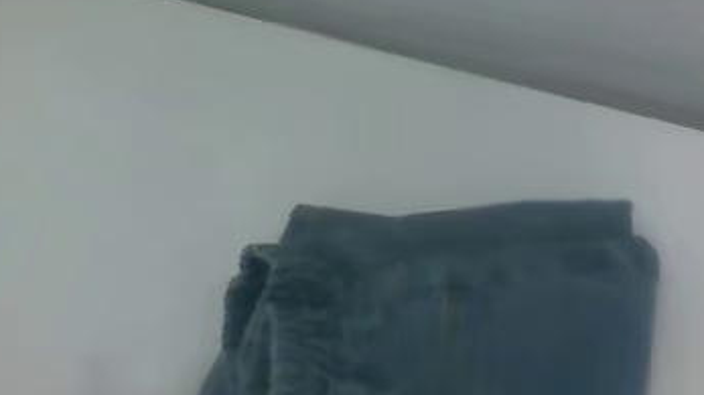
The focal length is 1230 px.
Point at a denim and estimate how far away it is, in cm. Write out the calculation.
Pixel: (471, 341)
Opposite edges: (223, 324), (647, 358)
Apparent size = sqrt((647 - 223)^2 + (358 - 324)^2) = 425 px
Actual size: about 25.4 cm
Distance from the camera = focal length * actual size / apparent size = 1230 * 25.4 / 425 = 73.5 cm
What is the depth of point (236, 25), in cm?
98.3
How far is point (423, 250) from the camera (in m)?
0.764
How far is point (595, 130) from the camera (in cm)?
83.7
